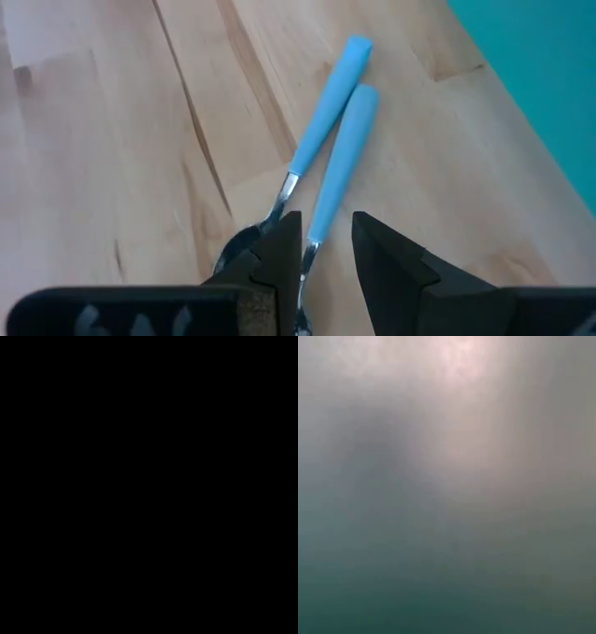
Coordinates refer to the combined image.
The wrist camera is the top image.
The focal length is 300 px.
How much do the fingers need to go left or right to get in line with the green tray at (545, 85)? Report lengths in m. Right 0.110 meters
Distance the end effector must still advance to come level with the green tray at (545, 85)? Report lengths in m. Approx. 0.056 meters
